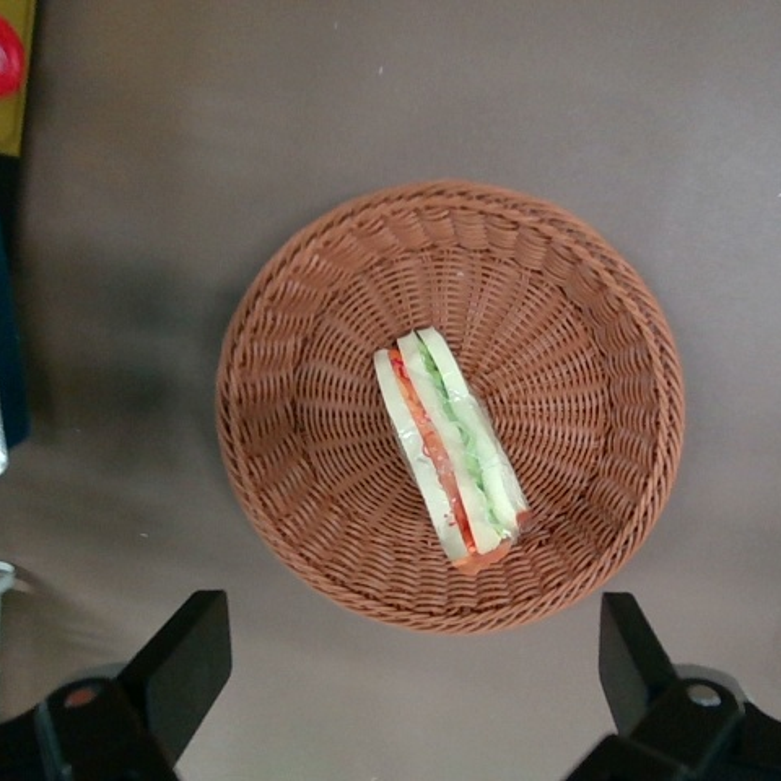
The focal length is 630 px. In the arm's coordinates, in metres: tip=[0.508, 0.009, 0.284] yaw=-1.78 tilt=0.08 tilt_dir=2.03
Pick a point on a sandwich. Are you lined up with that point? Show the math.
Sandwich: at (464, 472)
Going straight down, the gripper lands at: (466, 410)
Error right in the picture ≈ 0.000 m
Error up in the picture ≈ -0.029 m
Picture right, in the arm's axes = (cos(yaw), sin(yaw)) = (cos(-1.78), sin(-1.78)) = (-0.208, -0.978)
Picture up, in the arm's axes = (-sin(yaw), cos(yaw)) = (0.978, -0.208)
Move = error right * picture right + error up * picture up = 0.000 * (-0.208, -0.978) + (-0.029) * (0.978, -0.208) = (-0.028, 0.006) m
New position = tip + move = (0.508, 0.009) + (-0.028, 0.006) = (0.480, 0.015) m
Length of the move = sqrt((-0.028)^2 + 0.006^2) = 0.029 m
Lined up (within 0.02 m)? 0.029 >= 0.02, so no
